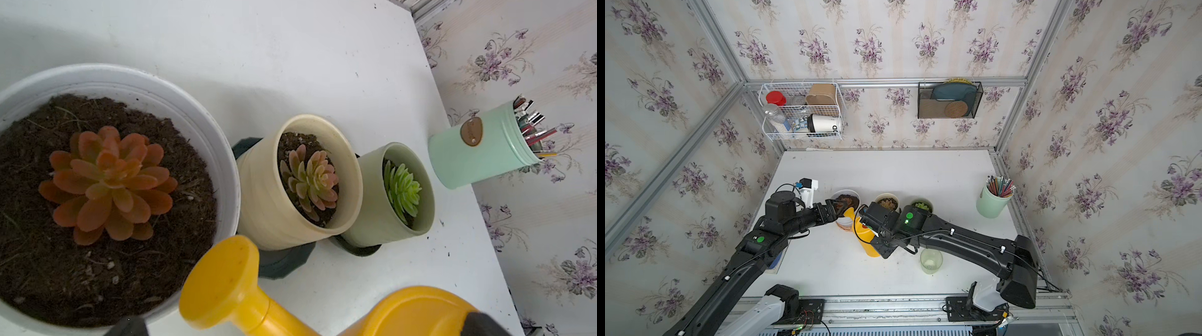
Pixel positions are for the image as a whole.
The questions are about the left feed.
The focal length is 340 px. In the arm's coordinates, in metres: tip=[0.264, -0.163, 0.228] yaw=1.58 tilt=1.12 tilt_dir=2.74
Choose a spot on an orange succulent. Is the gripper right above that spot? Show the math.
Orange succulent: pixel (109, 183)
Spot straight below the gripper: (198, 335)
Gap right in the picture ≈ -0.044 m
Gap up in the picture ≈ 0.064 m
Picture right, in the arm's axes = (cos(yaw), sin(yaw)) = (cos(1.58), sin(1.58)) = (-0.009, 1.000)
Picture up, in the arm's axes = (-sin(yaw), cos(yaw)) = (-1.000, -0.009)
Move = gap right × picture right + gap up × picture up = -0.044 × (-0.009, 1.000) + 0.064 × (-1.000, -0.009) = (-0.064, -0.045) m
Target = tip + move = (0.264, -0.163) + (-0.064, -0.045) = (0.200, -0.208) m
Length of the move = √((-0.064)² + (-0.045)²) = 0.078 m
Lined up (within 0.02 m)? 0.078 ≥ 0.02, so no
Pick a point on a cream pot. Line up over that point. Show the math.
Cream pot: pixel (265, 198)
Spot straight below the gripper: (198, 335)
Gap right in the picture ≈ 0.071 m
Gap up in the picture ≈ 0.091 m
Picture right, in the arm's axes = (cos(yaw), sin(yaw)) = (cos(1.58), sin(1.58)) = (-0.009, 1.000)
Picture up, in the arm's axes = (-sin(yaw), cos(yaw)) = (-1.000, -0.009)
Move = gap right × picture right + gap up × picture up = 0.071 × (-0.009, 1.000) + 0.091 × (-1.000, -0.009) = (-0.092, 0.070) m
Target = tip + move = (0.264, -0.163) + (-0.092, 0.070) = (0.172, -0.093) m
Length of the move = √((-0.092)² + 0.070²) = 0.116 m
Lined up already (within 0.02 m)? 0.116 ≥ 0.02, so no
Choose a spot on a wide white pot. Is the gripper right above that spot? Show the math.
Wide white pot: pixel (91, 72)
Spot straight below the gripper: (198, 335)
Gap right in the picture ≈ -0.067 m
Gap up in the picture ≈ 0.120 m
Picture right, in the arm's axes = (cos(yaw), sin(yaw)) = (cos(1.58), sin(1.58)) = (-0.009, 1.000)
Picture up, in the arm's axes = (-sin(yaw), cos(yaw)) = (-1.000, -0.009)
Move = gap right × picture right + gap up × picture up = -0.067 × (-0.009, 1.000) + 0.120 × (-1.000, -0.009) = (-0.119, -0.068) m
Target = tip + move = (0.264, -0.163) + (-0.119, -0.068) = (0.145, -0.231) m
Length of the move = √((-0.119)² + (-0.068)²) = 0.137 m
Lined up (within 0.02 m)? 0.137 ≥ 0.02, so no
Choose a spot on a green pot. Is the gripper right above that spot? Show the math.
Green pot: pixel (398, 189)
Spot straight below the gripper: (198, 335)
Gap right in the picture ≈ 0.238 m
Gap up in the picture ≈ 0.137 m
Picture right, in the arm's axes = (cos(yaw), sin(yaw)) = (cos(1.58), sin(1.58)) = (-0.009, 1.000)
Picture up, in the arm's axes = (-sin(yaw), cos(yaw)) = (-1.000, -0.009)
Move = gap right × picture right + gap up × picture up = 0.238 × (-0.009, 1.000) + 0.137 × (-1.000, -0.009) = (-0.139, 0.237) m
Target = tip + move = (0.264, -0.163) + (-0.139, 0.237) = (0.125, 0.074) m
Length of the move = √((-0.139)² + 0.237²) = 0.275 m
Lined up (within 0.02 m)? 0.275 ≥ 0.02, so no
